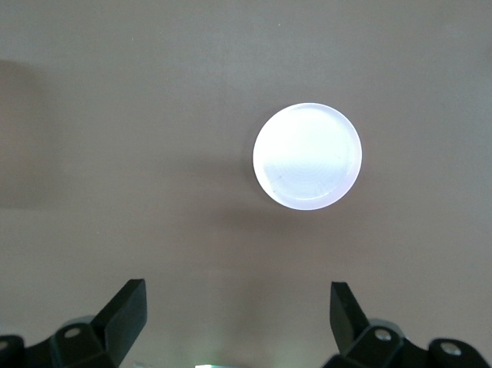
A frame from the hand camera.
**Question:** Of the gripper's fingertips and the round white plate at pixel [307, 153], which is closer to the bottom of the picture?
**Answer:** The gripper's fingertips.

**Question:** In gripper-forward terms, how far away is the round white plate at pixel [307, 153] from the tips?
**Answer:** 0.386 m.

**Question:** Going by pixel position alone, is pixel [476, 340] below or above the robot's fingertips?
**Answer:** Below.

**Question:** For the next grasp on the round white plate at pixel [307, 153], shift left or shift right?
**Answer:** Right.

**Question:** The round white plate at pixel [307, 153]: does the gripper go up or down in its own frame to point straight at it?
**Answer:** Up.

